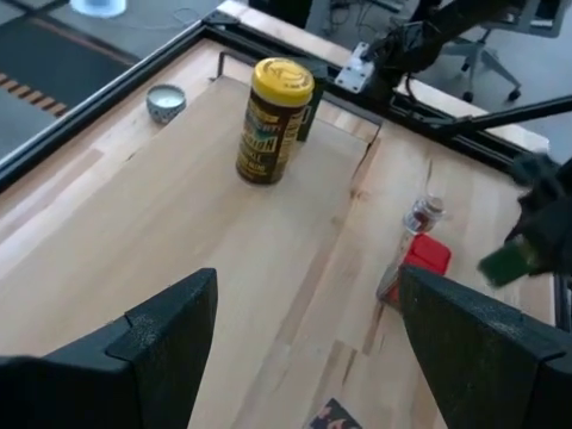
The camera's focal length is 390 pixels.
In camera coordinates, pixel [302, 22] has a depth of 2300 millimetres.
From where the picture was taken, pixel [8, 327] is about 250 millimetres away.
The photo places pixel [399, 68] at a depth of 679 millimetres.
